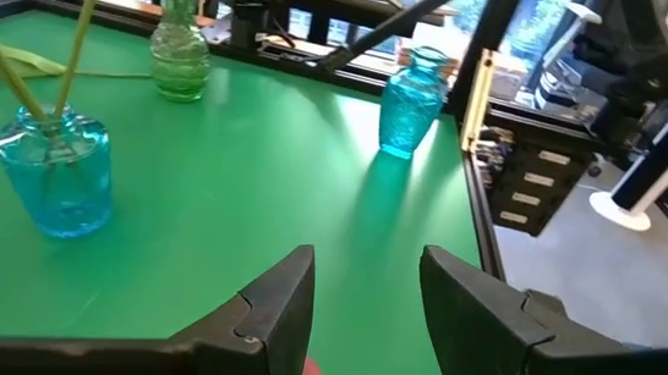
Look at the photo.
farthest of the point at (147, 181) and the point at (137, 27) = The point at (137, 27)
farther object (the point at (593, 80) | the point at (212, 143)) = The point at (593, 80)
the point at (343, 293) z-depth = 12.7 in
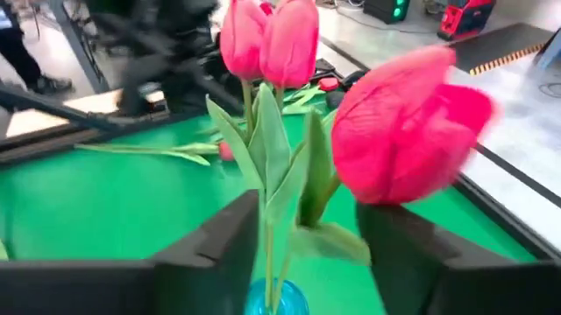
farthest of the point at (443, 248) and the point at (513, 232) = The point at (513, 232)
farther object (the point at (529, 198) | the point at (161, 15)) = The point at (529, 198)
the point at (394, 156) z-depth = 3.2 in
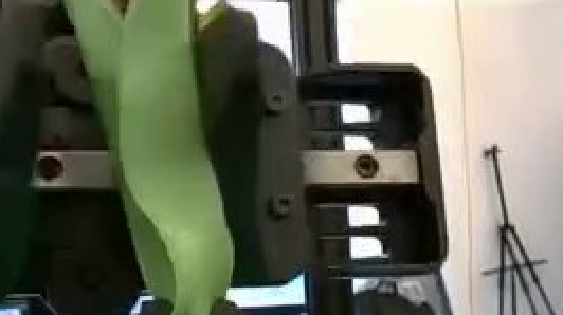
farthest of the point at (379, 303) and the point at (178, 36) = The point at (379, 303)
the point at (422, 297) z-depth = 131.3 in
